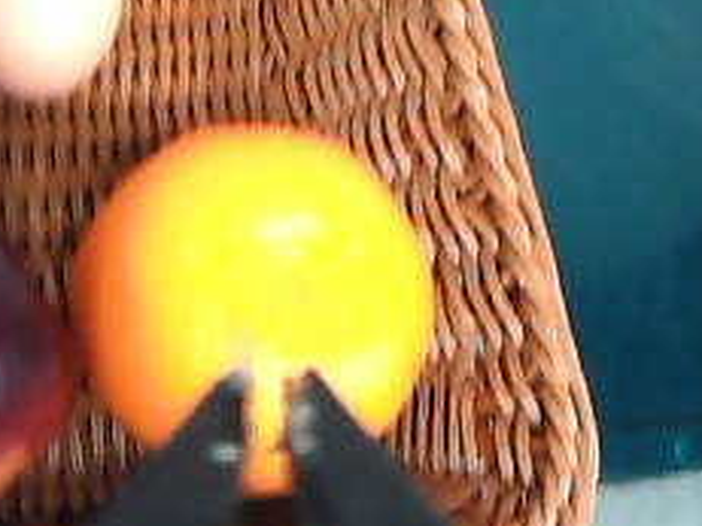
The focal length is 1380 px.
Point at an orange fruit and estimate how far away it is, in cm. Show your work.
Position in the image: (253, 250)
Edges: (104, 397), (400, 206)
Span in pixels = sqrt((400 - 104)^2 + (397 - 206)^2) = 352 px
True span ≈ 7.3 cm
Distance = focal length * true span / span in pixels = 1380 * 7.3 / 352 = 28.6 cm
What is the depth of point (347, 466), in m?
0.10
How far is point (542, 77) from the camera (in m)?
0.41
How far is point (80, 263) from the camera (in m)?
0.29
